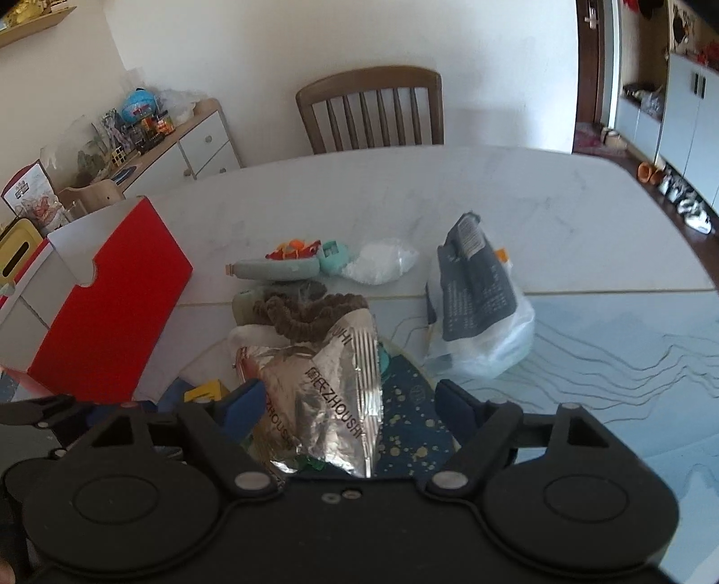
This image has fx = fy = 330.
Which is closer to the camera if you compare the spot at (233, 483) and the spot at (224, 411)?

the spot at (233, 483)

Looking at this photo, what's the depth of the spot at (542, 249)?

27.8 centimeters

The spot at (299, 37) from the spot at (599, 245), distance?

106.2 centimeters

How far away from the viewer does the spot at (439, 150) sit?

43.2 centimeters

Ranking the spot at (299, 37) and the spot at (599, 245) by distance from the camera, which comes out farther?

the spot at (299, 37)

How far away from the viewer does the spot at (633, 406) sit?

16.6 centimeters

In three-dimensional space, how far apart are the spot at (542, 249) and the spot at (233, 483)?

31.4 centimeters

